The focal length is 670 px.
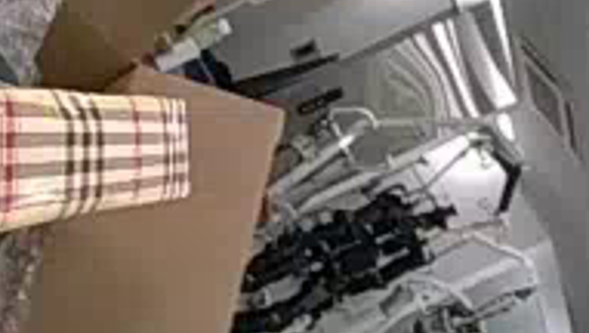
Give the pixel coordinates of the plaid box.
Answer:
(41,155)

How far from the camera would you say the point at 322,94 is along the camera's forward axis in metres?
5.15

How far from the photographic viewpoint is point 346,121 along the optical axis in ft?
12.33

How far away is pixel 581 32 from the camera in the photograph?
14.495 ft

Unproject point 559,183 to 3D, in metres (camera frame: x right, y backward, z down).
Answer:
(2.470, -6.278, 0.154)

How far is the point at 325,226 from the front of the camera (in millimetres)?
3139

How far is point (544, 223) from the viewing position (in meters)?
7.22

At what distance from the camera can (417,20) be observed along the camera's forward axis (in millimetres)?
5603

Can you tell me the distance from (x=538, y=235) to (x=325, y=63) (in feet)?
10.59

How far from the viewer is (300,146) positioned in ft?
12.56

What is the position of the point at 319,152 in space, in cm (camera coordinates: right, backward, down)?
(13.4, -373.8, -8.0)

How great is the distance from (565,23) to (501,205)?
191.9 cm

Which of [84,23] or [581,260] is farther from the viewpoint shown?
[581,260]

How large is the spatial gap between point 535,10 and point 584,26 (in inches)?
31.09

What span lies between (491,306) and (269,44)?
2798mm

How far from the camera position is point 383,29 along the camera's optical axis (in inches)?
221.53
